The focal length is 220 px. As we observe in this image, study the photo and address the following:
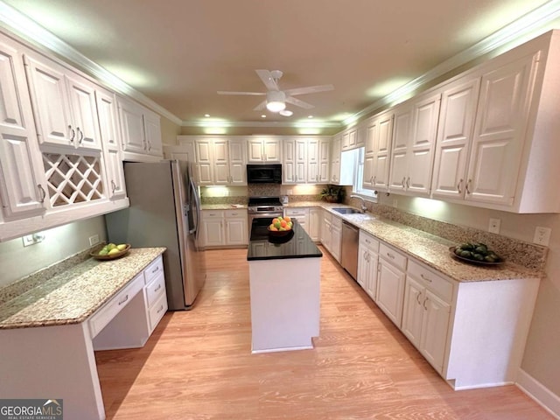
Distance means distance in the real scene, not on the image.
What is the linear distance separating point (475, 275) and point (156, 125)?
3.66 m

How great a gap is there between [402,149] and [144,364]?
132 inches

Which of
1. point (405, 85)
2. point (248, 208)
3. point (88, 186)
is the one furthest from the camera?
point (248, 208)

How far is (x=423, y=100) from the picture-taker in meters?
2.21

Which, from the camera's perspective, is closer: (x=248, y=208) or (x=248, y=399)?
(x=248, y=399)

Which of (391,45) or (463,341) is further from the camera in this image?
(391,45)

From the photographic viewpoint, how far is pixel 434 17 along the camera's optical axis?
1578mm

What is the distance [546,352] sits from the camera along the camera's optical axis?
5.03 ft

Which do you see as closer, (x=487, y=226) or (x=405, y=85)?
(x=487, y=226)

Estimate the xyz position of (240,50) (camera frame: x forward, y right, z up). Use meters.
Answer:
(1.99, -0.36, 1.43)

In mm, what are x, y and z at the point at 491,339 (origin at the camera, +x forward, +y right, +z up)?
(1643, 1571, -959)

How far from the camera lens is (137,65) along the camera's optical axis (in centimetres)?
225

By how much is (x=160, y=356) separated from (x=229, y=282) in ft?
4.71

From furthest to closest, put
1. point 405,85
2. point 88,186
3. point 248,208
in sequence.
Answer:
point 248,208 > point 405,85 > point 88,186

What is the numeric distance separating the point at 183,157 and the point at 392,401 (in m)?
4.27

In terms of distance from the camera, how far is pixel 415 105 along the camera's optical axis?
7.61 feet

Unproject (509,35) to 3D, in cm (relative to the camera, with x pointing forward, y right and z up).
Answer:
(169, 176, 134)

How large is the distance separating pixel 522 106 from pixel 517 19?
0.78 m

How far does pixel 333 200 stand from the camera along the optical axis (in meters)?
5.20

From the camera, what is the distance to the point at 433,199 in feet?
6.98

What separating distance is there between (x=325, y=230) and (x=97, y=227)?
3.62 meters

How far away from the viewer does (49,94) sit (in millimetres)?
1448

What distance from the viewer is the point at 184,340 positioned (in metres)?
2.23
